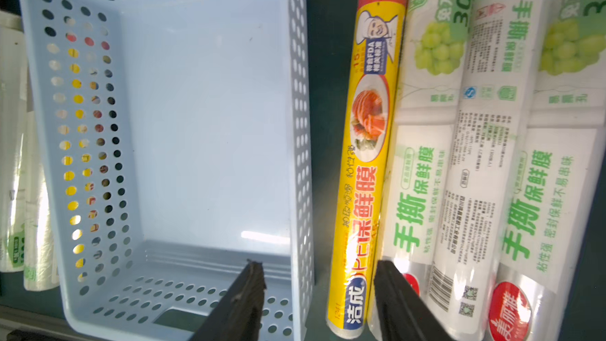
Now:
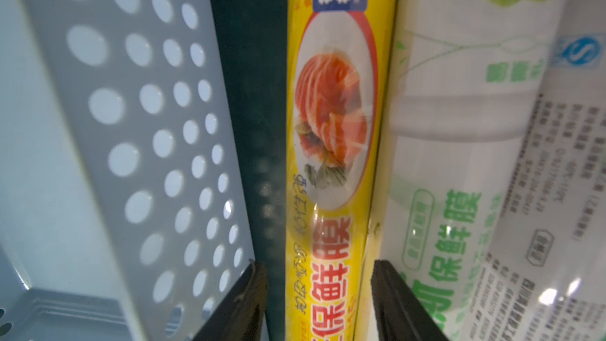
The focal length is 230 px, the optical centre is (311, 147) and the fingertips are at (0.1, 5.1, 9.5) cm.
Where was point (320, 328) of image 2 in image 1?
[356, 236]
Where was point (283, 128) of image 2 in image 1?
[342, 124]
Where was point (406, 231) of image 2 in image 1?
[402, 169]
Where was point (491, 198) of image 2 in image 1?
[439, 151]
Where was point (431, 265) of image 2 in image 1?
[414, 185]
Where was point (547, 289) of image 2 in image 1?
[469, 198]
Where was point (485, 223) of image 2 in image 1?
[437, 164]
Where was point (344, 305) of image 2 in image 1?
[371, 222]
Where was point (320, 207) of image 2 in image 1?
[361, 160]
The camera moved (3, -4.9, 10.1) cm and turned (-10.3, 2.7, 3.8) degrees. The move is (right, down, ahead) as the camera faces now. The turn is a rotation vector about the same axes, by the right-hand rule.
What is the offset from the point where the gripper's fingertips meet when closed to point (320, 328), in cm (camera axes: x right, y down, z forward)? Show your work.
In image 1: (356, 236)
Lens distortion: small
Corrected for the turn = (356, 236) rotated by (10.3, -2.7, -3.8) degrees = (347, 188)
Disparity in y = 188 - 328 = -140 px
Pixels from centre = 188 - 147 = 41 px
Depth = (focal length * move down - pixels from centre * move ahead) / disparity = (230 * (-4.9) - 41 * 10.1) / (-140) = (-1127 - 414.1) / (-140) = -1541.1 / (-140) = 11.0 cm
Right of the camera: about 0.5 cm
Down from the camera: about 8.1 cm
From the fingertips = (right, down, depth) - fingertips = (0.5, 8.1, 11.0) - (0.1, 5.1, 9.5) = (0.4, 3.0, 1.5) cm
Would the fingertips close on that exact spot? no
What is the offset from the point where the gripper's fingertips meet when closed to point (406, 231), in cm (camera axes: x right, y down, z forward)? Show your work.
In image 1: (402, 169)
Lens distortion: small
Corrected for the turn = (402, 169) rotated by (10.3, -2.7, -3.8) degrees = (390, 122)
Disparity in y = 122 - 231 = -109 px
Pixels from centre = 122 - 147 = -25 px
Depth = (focal length * move down - pixels from centre * move ahead) / disparity = (230 * (-4.9) - (-25) * 10.1) / (-109) = (-1127 - (-252.5)) / (-109) = -874.5 / (-109) = 8.0 cm
Right of the camera: about 3.3 cm
Down from the camera: about 2.7 cm
From the fingertips = (right, down, depth) - fingertips = (3.3, 2.7, 8.0) - (0.1, 5.1, 9.5) = (3.2, -2.4, -1.5) cm
Would the fingertips close on that exact spot? no
